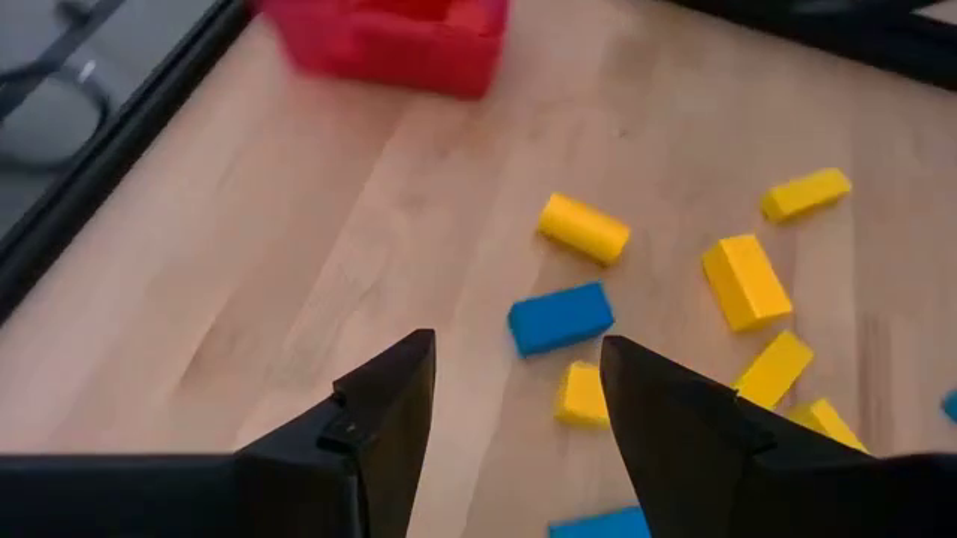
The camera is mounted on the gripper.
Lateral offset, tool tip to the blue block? 38 mm to the right.
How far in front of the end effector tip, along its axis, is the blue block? Roughly 176 mm.
